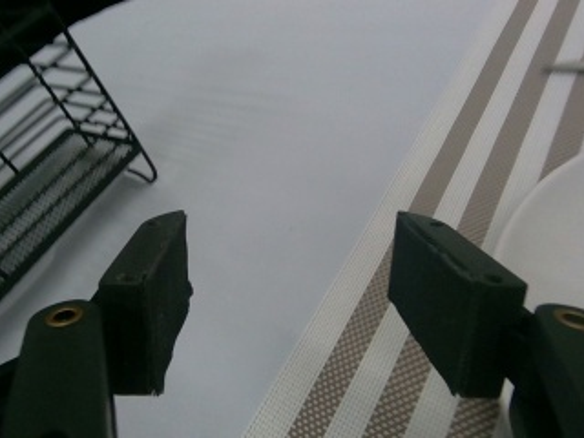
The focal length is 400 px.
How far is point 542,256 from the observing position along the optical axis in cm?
16.3

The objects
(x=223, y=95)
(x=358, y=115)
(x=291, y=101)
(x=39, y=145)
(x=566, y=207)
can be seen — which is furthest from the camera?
(x=39, y=145)

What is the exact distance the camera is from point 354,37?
308mm

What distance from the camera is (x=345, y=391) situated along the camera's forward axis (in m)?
0.148

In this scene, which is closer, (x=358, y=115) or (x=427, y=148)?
(x=427, y=148)

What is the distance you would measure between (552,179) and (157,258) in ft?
0.569

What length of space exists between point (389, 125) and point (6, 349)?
0.796 feet

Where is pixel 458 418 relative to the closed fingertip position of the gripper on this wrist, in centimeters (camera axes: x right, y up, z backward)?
(5.6, -5.9, -2.3)

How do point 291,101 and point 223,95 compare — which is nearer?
point 291,101

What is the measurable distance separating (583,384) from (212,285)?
156mm

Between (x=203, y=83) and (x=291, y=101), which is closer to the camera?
(x=291, y=101)

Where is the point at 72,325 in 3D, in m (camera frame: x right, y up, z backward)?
(-0.036, -0.017, -0.061)

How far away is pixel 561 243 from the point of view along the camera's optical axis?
165mm

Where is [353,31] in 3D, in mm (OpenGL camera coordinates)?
(47, 146, -314)

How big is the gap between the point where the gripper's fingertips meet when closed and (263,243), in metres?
0.089

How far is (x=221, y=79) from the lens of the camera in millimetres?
317

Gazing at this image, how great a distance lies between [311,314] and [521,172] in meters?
0.119

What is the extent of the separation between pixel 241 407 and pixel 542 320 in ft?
0.387

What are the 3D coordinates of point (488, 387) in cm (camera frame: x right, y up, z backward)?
(3.5, -3.0, -7.4)

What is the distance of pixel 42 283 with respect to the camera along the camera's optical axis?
216mm

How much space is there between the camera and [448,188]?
0.648ft

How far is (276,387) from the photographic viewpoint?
0.504 ft

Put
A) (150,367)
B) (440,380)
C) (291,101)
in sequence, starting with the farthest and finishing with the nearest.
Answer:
1. (291,101)
2. (440,380)
3. (150,367)

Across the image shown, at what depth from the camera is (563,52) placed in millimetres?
243

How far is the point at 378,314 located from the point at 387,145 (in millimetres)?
102

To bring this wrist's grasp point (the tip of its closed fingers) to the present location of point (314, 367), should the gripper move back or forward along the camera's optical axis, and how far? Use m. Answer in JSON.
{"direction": "forward", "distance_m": 0.043}

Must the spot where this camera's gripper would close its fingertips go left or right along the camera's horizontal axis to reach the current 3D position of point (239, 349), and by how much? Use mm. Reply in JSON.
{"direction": "left", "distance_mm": 20}
